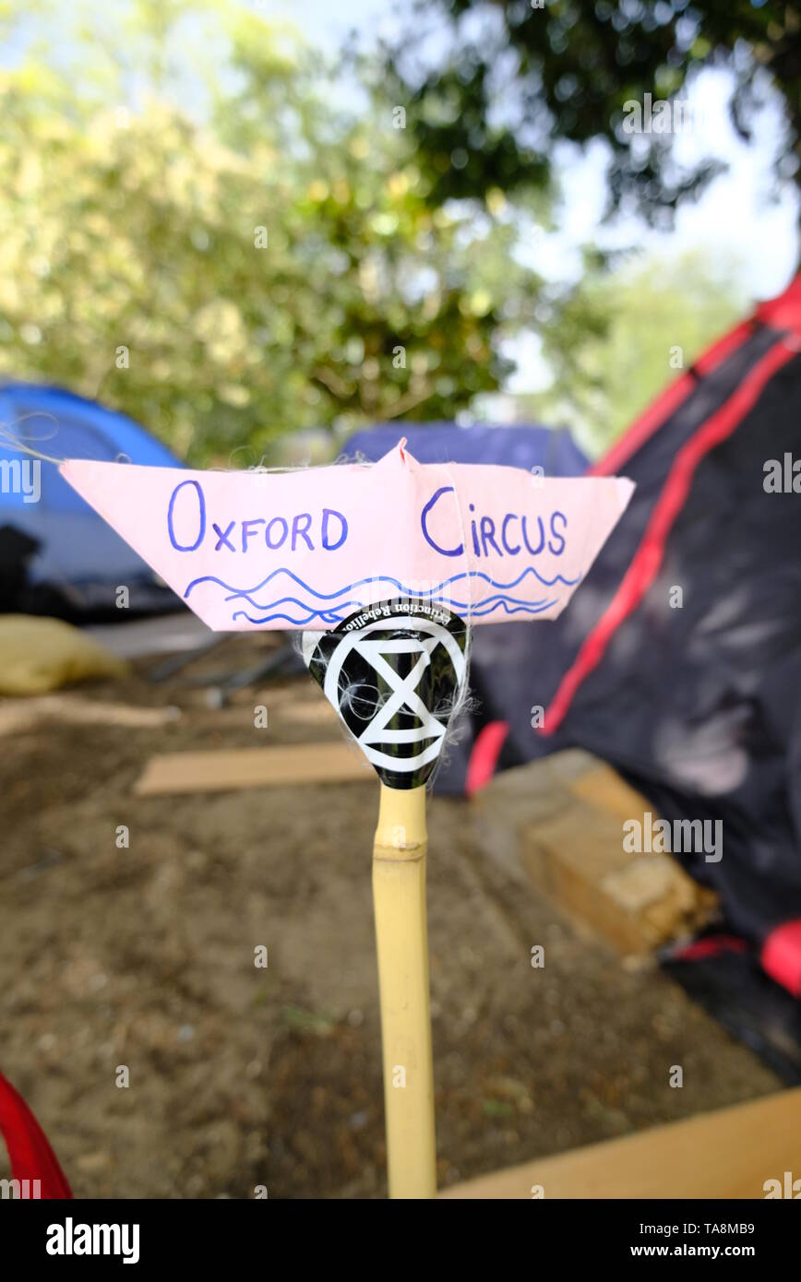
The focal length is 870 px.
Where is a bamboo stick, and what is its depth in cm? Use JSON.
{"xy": [403, 991], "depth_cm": 33.8}
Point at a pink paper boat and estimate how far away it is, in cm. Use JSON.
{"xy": [357, 538], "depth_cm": 31.0}
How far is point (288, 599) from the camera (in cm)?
31.4
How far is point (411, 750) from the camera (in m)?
0.322
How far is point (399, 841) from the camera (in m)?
0.331
